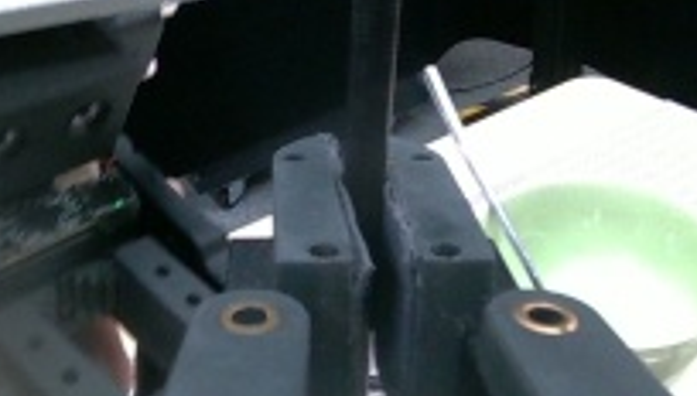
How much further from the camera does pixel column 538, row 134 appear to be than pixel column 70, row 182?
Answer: 412 mm
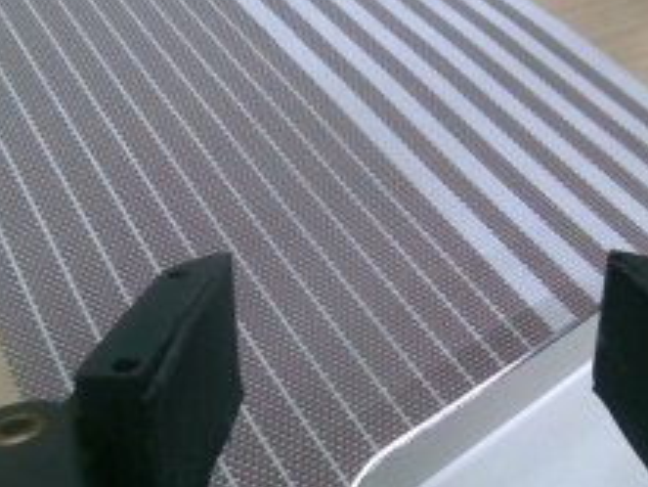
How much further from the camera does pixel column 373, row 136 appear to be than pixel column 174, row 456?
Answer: 191 mm
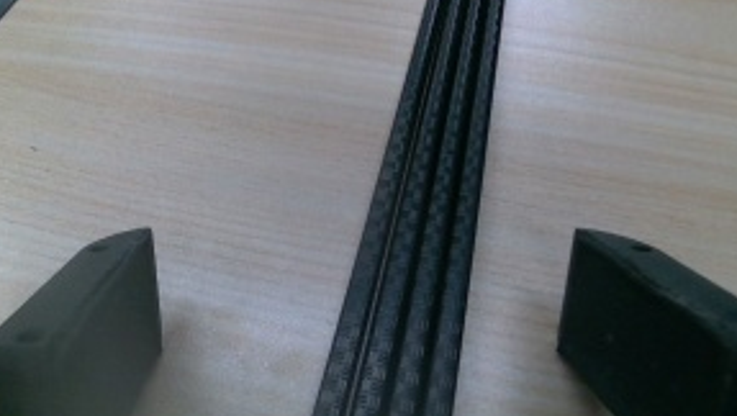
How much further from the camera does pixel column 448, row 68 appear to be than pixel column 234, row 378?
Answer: 43 mm
